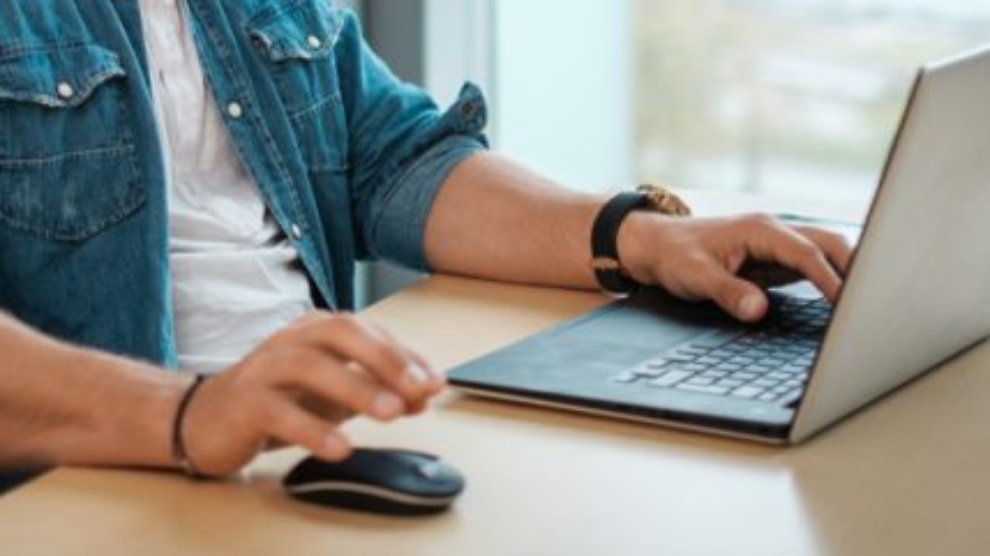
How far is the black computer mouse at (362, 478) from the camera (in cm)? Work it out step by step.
Opposite edges: (285, 474), (464, 489)
Real size ~ 10.5 cm
Size in pixels = sqrt((464 - 285)**2 + (489 - 474)**2) = 180 px
Focal length ~ 2070 px
Distance = focal length * real size / size in pixels = 2070 * 10.5 / 180 = 120.8 cm
